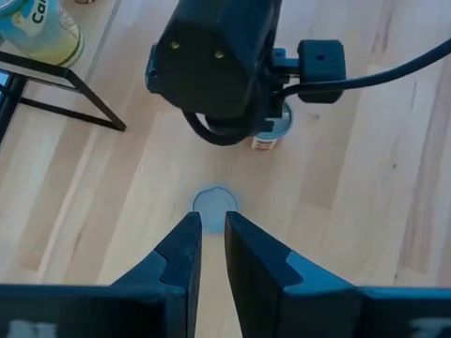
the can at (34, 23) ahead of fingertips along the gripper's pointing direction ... 20.8 cm.
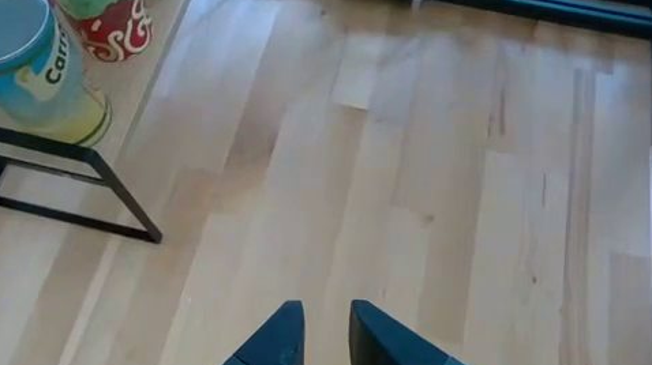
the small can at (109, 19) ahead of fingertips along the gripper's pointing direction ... 26.6 cm.
